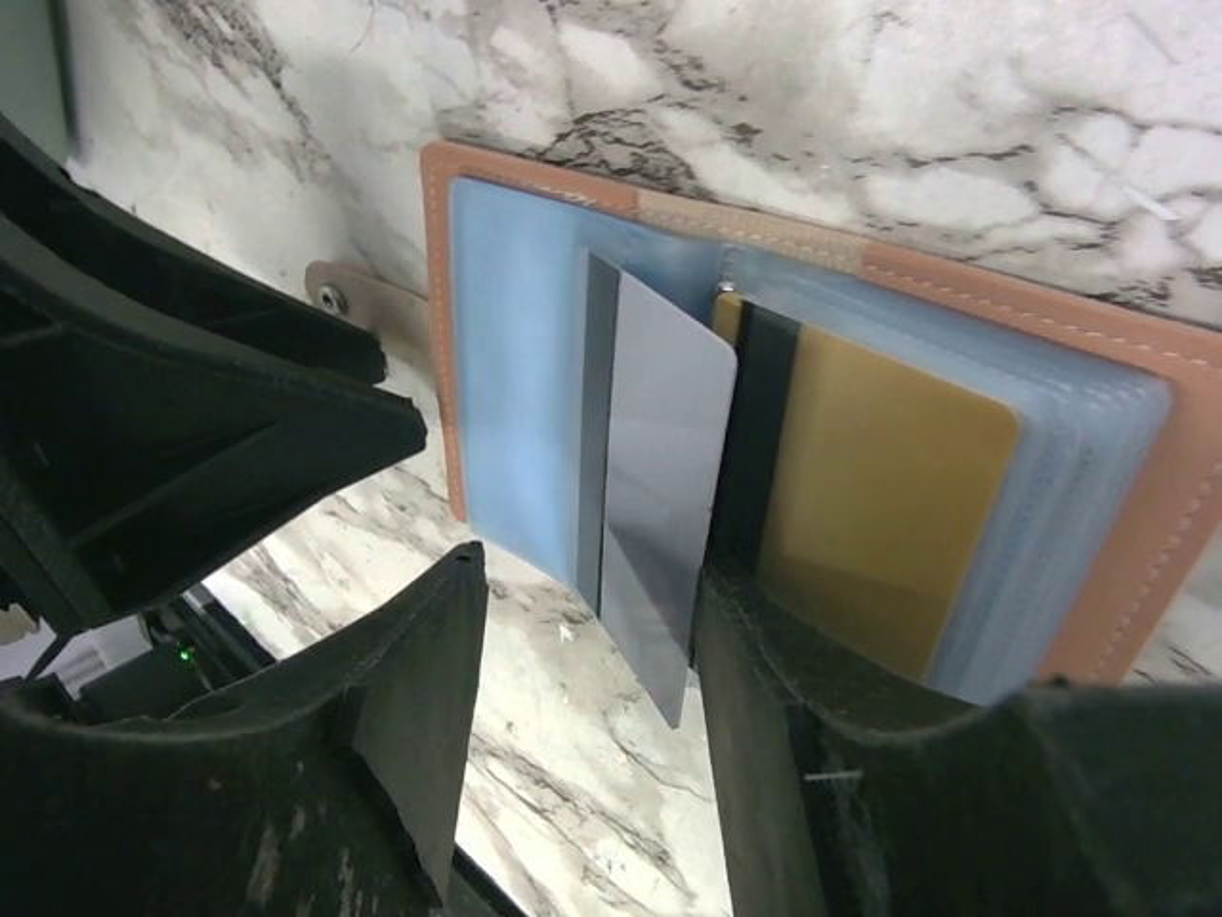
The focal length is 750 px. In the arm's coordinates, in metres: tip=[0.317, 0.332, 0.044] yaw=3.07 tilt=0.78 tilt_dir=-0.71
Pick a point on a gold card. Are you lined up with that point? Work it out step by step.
Gold card: pixel (888, 497)
Spot straight below the gripper: (630, 533)
Offset right in the picture ≈ 0.053 m
Offset up in the picture ≈ 0.027 m
Picture right, in the arm's axes = (cos(yaw), sin(yaw)) = (cos(3.07), sin(3.07)) = (-0.997, 0.072)
Picture up, in the arm's axes = (-sin(yaw), cos(yaw)) = (-0.072, -0.997)
Move = offset right · picture right + offset up · picture up = 0.053 · (-0.997, 0.072) + 0.027 · (-0.072, -0.997) = (-0.055, -0.023) m
Goal = tip + move = (0.317, 0.332) + (-0.055, -0.023) = (0.262, 0.309) m
Length of the move = √((-0.055)² + (-0.023)²) = 0.060 m
Lined up (within 0.02 m)? 0.060 ≥ 0.02, so no
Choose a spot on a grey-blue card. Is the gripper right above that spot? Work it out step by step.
Grey-blue card: pixel (659, 449)
Spot straight below the gripper: (630, 533)
Offset right in the picture ≈ 0.008 m
Offset up in the picture ≈ 0.023 m
Picture right, in the arm's axes = (cos(yaw), sin(yaw)) = (cos(3.07), sin(3.07)) = (-0.997, 0.072)
Picture up, in the arm's axes = (-sin(yaw), cos(yaw)) = (-0.072, -0.997)
Move = offset right · picture right + offset up · picture up = 0.008 · (-0.997, 0.072) + 0.023 · (-0.072, -0.997) = (-0.010, -0.022) m
Goal = tip + move = (0.317, 0.332) + (-0.010, -0.022) = (0.307, 0.310) m
Length of the move = √((-0.010)² + (-0.022)²) = 0.024 m
Lined up (within 0.02 m)? 0.024 ≥ 0.02, so no
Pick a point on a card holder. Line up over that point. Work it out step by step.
Card holder: pixel (1127, 430)
Spot straight below the gripper: (630, 533)
Offset right in the picture ≈ 0.081 m
Offset up in the picture ≈ 0.044 m
Picture right, in the arm's axes = (cos(yaw), sin(yaw)) = (cos(3.07), sin(3.07)) = (-0.997, 0.072)
Picture up, in the arm's axes = (-sin(yaw), cos(yaw)) = (-0.072, -0.997)
Move = offset right · picture right + offset up · picture up = 0.081 · (-0.997, 0.072) + 0.044 · (-0.072, -0.997) = (-0.084, -0.038) m
Goal = tip + move = (0.317, 0.332) + (-0.084, -0.038) = (0.233, 0.294) m
Length of the move = √((-0.084)² + (-0.038)²) = 0.092 m
Lined up already (within 0.02 m)? 0.092 ≥ 0.02, so no
